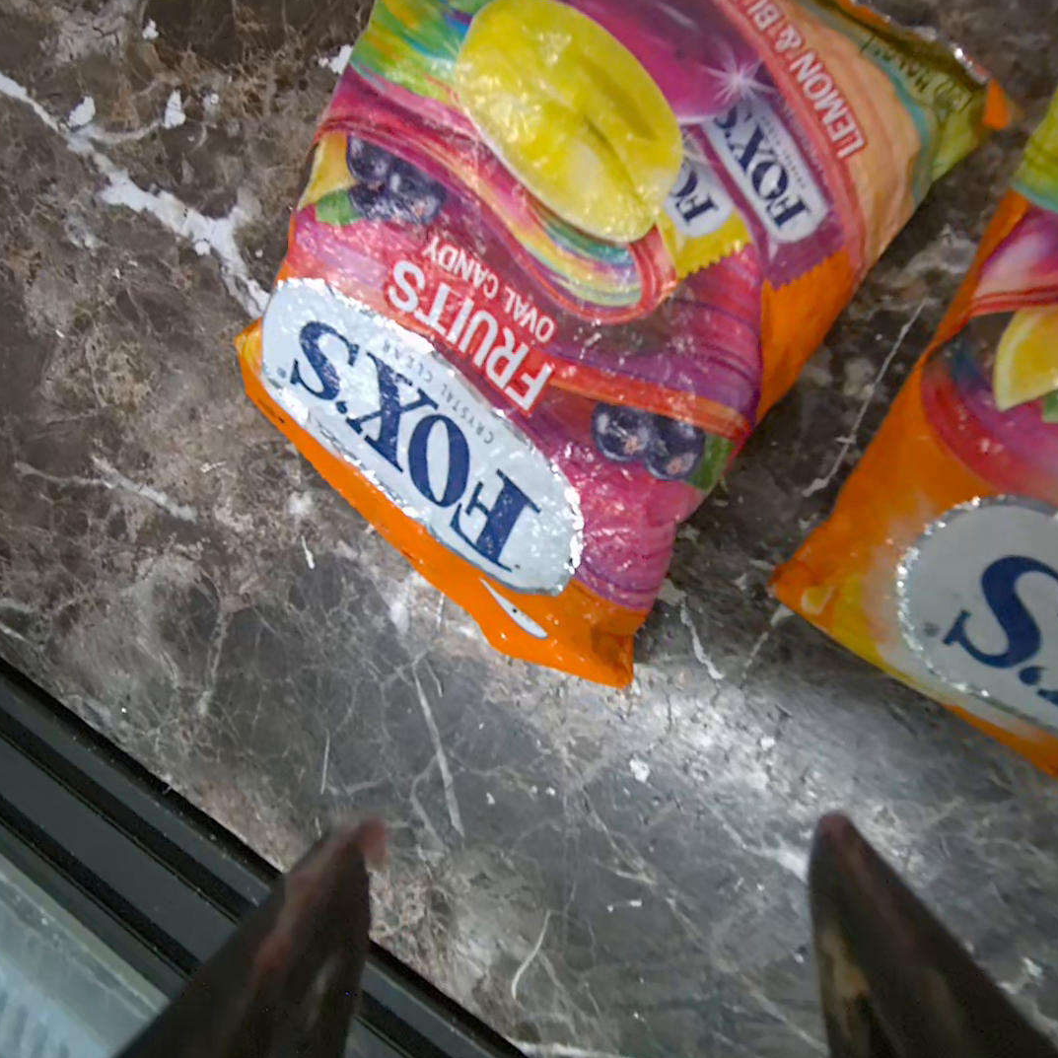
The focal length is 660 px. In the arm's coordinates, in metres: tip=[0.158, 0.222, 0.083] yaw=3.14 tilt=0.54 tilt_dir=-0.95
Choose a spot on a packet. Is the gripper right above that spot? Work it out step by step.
Packet: at (632, 142)
Where the gripper would land: (679, 683)
Gap right in the picture ≈ -0.001 m
Gap up in the picture ≈ 0.107 m
Picture right, in the arm's axes = (cos(yaw), sin(yaw)) = (cos(3.14), sin(3.14)) = (-1.000, 0.002)
Picture up, in the arm's axes = (-sin(yaw), cos(yaw)) = (-0.002, -1.000)
Move = gap right × picture right + gap up × picture up = -0.001 × (-1.000, 0.002) + 0.107 × (-0.002, -1.000) = (0.001, -0.107) m
Target = tip + move = (0.158, 0.222) + (0.001, -0.107) = (0.159, 0.115) m
Distance to move = √(0.001² + (-0.107)²) = 0.107 m
Lined up (within 0.02 m)? 0.107 ≥ 0.02, so no
